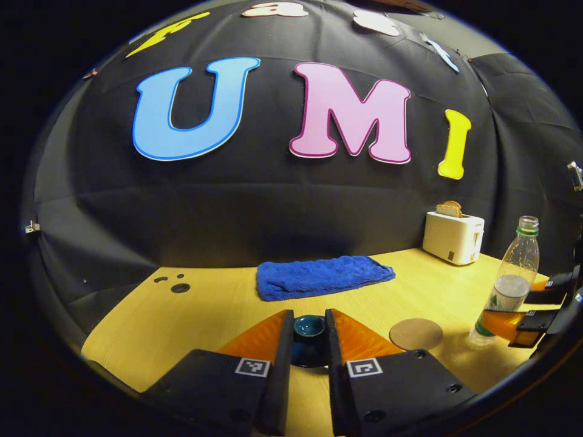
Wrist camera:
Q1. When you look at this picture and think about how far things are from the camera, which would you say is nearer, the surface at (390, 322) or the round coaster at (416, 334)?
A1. The round coaster at (416, 334)

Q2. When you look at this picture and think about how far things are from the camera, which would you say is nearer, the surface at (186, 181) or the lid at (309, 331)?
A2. The lid at (309, 331)

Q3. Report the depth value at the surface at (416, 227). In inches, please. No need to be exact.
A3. 22 inches

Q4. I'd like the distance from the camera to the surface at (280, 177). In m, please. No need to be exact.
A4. 0.45 metres

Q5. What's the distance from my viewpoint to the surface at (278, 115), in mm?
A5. 395 millimetres

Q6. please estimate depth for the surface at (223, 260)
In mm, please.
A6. 531 millimetres

